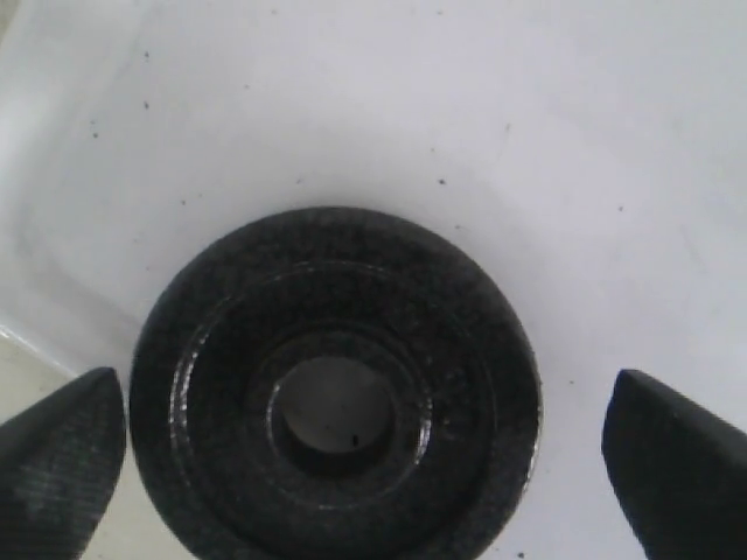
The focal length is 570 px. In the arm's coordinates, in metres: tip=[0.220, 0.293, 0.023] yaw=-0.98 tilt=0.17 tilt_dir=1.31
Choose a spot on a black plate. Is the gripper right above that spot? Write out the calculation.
Black plate: at (337, 396)
Spot straight below the gripper: (373, 386)
Gap right in the image: about -0.010 m
Gap up in the image: about -0.009 m
Image right, in the arm's axes = (cos(yaw), sin(yaw)) = (cos(-0.98), sin(-0.98)) = (0.557, -0.830)
Image up, in the arm's axes = (-sin(yaw), cos(yaw)) = (0.830, 0.557)
Move = gap right * image right + gap up * image up = -0.010 * (0.557, -0.830) + (-0.009) * (0.830, 0.557) = (-0.013, 0.003) m
New position = tip + move = (0.220, 0.293) + (-0.013, 0.003) = (0.207, 0.296) m
Distance to move = sqrt((-0.013)^2 + 0.003^2) = 0.013 m
Lined up (within 0.02 m)? 0.013 < 0.02, so yes
